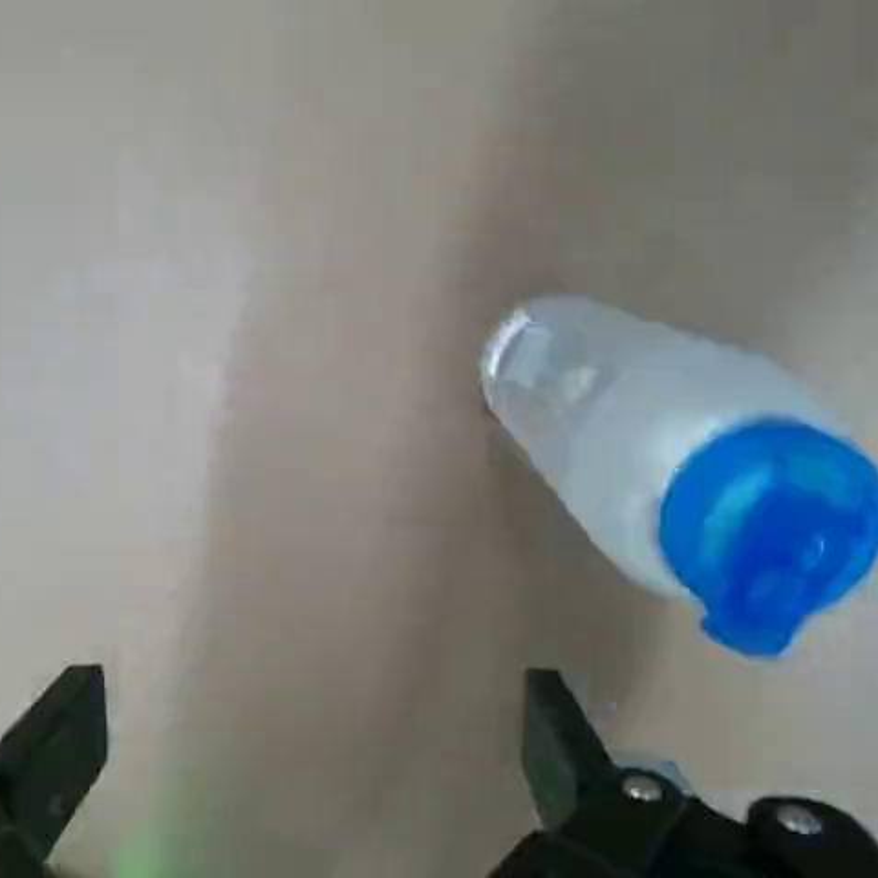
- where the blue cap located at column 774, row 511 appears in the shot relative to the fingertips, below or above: above
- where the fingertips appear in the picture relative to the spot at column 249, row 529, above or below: below
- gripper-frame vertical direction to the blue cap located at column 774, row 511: up
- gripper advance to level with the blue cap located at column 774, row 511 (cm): 4
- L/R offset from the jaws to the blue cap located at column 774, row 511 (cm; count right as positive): +12
